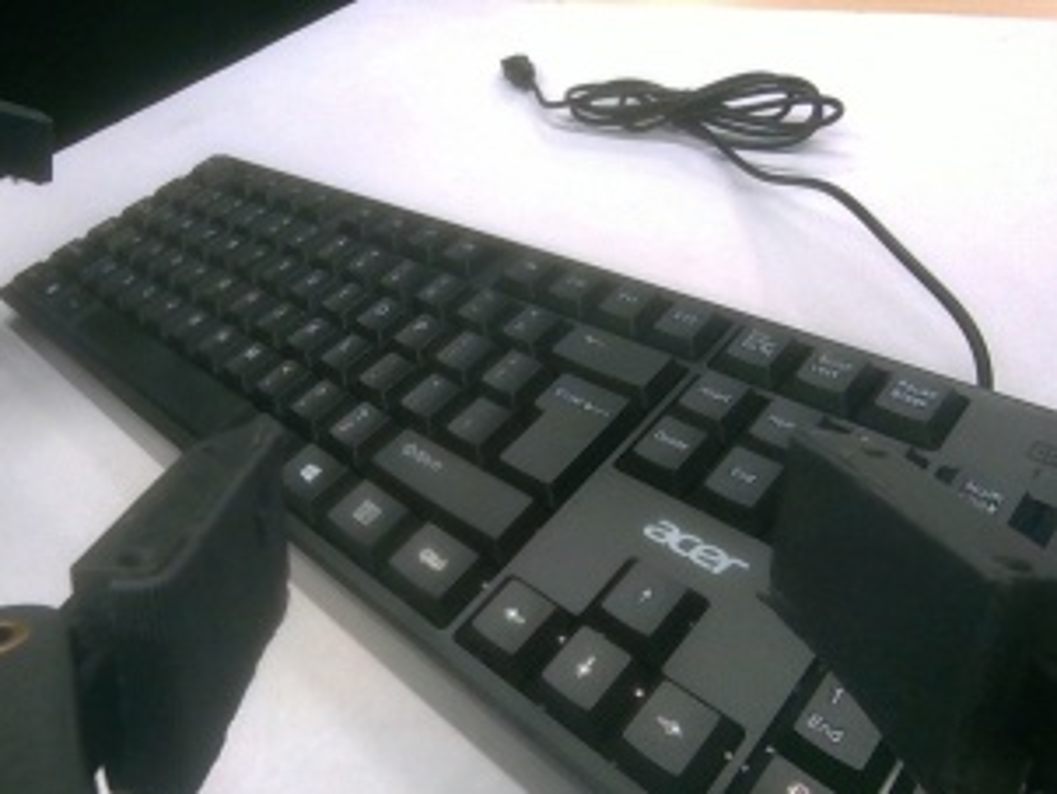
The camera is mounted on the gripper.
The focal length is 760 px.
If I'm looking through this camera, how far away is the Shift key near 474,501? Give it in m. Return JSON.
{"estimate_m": 0.183}
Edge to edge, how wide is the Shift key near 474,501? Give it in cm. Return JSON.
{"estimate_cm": 1.6}
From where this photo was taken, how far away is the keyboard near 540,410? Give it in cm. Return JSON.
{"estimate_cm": 20.0}
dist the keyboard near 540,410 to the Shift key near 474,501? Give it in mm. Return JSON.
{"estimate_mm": 33}
